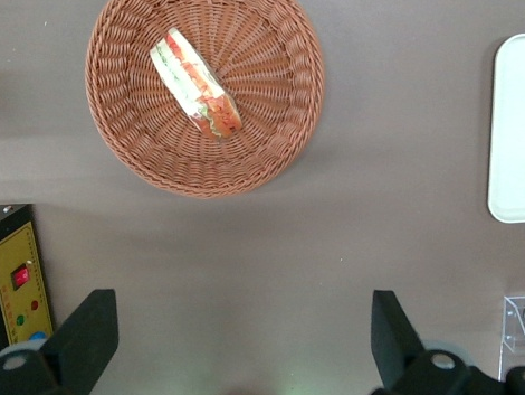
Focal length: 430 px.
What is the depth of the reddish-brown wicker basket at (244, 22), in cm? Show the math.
Real size ≈ 29.2 cm
Edges: (86, 77), (323, 77)
Size in pixels = 323 − 86 = 237 px
Distance from the camera = focal length × real size ÷ size in pixels = 430 × 29.2 ÷ 237 = 53.0 cm
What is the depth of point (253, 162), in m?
0.585
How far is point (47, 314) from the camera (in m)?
0.638
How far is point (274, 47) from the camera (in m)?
0.569
